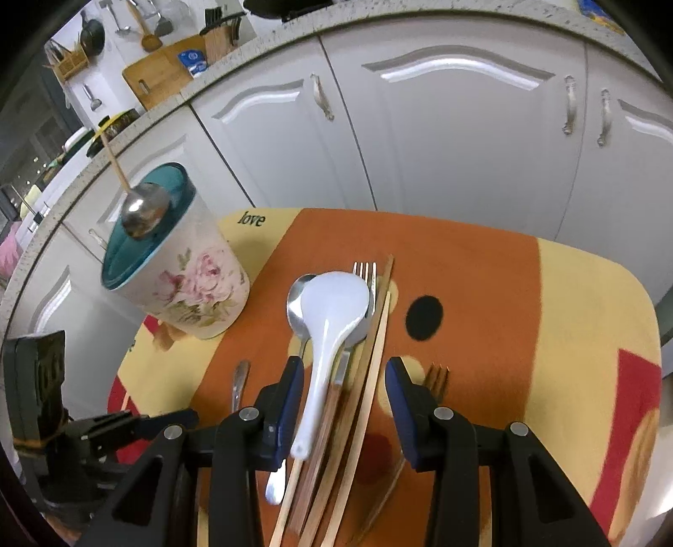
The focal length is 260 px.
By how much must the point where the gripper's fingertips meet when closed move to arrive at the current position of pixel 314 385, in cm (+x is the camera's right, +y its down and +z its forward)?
(-1.8, 2.3, 4.2)

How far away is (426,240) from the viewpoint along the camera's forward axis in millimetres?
219

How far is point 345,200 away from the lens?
0.640 metres

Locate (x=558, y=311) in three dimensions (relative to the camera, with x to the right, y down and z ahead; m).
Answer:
(0.167, 0.010, 0.145)

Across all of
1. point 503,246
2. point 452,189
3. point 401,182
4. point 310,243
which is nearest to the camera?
point 503,246

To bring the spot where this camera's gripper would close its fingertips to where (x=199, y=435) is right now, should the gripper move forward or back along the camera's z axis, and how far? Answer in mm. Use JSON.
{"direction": "back", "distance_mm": 65}

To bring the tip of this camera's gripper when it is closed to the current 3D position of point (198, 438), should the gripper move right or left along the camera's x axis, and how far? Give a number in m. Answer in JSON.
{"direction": "left", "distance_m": 0.044}

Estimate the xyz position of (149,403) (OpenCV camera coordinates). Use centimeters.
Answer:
(-21.3, 11.8, 21.6)

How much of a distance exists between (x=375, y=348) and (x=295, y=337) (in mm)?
68

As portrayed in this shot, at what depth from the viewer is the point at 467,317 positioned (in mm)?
171

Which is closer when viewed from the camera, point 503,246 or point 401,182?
point 503,246

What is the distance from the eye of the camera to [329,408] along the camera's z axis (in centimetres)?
16.3

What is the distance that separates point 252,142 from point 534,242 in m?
0.671

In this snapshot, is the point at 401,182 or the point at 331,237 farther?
the point at 401,182

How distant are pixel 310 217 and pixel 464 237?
0.171m

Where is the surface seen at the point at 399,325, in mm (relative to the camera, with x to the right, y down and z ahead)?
(44, 19, 185)

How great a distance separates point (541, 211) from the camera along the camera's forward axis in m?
0.379

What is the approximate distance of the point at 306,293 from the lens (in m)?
0.205

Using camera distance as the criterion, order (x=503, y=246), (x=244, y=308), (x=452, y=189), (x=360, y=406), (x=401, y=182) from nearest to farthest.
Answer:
(x=360, y=406), (x=503, y=246), (x=244, y=308), (x=452, y=189), (x=401, y=182)

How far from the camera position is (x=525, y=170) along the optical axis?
0.335 metres

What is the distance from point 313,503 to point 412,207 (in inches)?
23.04

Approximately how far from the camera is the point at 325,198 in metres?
0.668

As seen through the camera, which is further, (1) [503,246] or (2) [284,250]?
(2) [284,250]

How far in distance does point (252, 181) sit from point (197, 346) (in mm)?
652

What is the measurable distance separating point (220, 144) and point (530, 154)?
2.553 feet

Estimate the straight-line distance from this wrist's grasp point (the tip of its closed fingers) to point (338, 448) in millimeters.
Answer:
62

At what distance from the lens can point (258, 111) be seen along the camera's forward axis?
0.469 m
